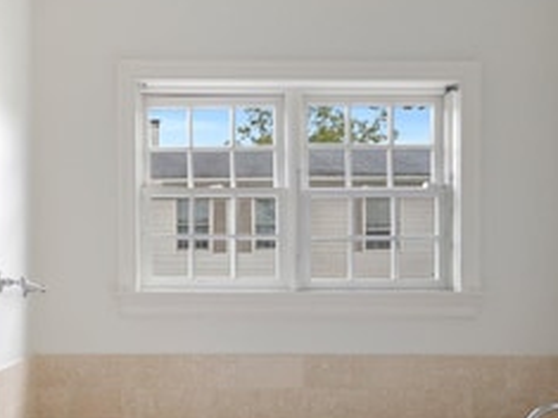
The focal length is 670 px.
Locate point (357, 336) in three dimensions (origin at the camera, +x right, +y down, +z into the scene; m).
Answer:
(0.32, 0.57, 3.03)

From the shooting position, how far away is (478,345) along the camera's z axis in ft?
10.3

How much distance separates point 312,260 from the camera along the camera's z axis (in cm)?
316

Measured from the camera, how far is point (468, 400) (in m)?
3.08

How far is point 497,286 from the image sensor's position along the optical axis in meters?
3.23

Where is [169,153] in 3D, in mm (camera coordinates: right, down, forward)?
(-509, -247, 3089)

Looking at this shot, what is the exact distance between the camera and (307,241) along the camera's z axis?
3.16m

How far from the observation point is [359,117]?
3.33m

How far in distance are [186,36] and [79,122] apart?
1.94ft

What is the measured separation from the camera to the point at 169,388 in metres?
2.79

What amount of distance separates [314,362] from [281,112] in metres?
1.13

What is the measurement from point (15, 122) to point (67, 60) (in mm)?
542

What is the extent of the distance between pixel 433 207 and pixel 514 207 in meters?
0.33

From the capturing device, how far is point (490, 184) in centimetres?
331

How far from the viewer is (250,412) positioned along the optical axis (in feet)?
9.32

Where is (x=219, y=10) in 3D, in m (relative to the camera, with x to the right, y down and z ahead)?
(-0.29, -0.84, 3.10)

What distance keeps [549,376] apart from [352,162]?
1268 mm

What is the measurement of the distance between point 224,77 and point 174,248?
2.51 ft
